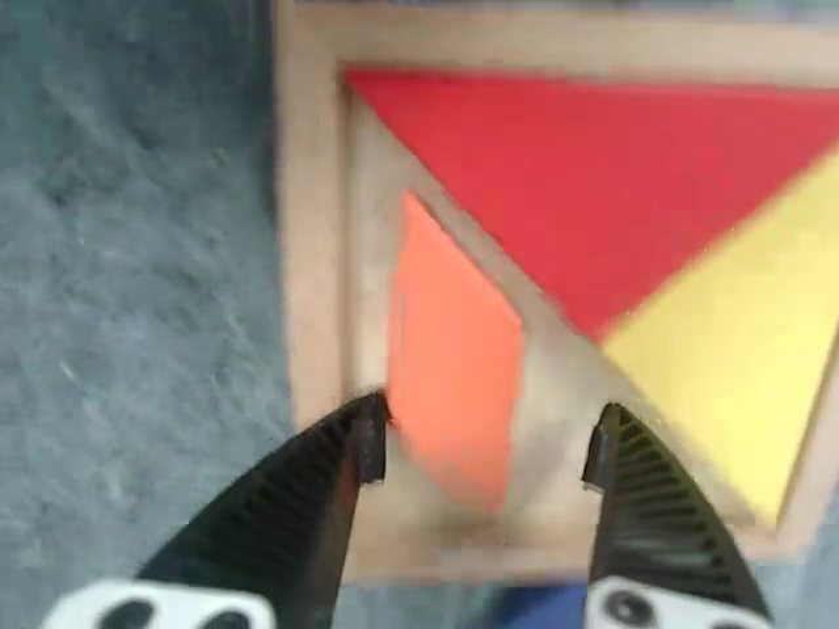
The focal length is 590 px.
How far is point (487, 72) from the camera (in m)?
0.100
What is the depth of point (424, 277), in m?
0.116
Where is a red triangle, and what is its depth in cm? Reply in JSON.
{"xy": [598, 182], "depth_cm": 11.0}
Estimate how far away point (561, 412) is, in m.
0.134
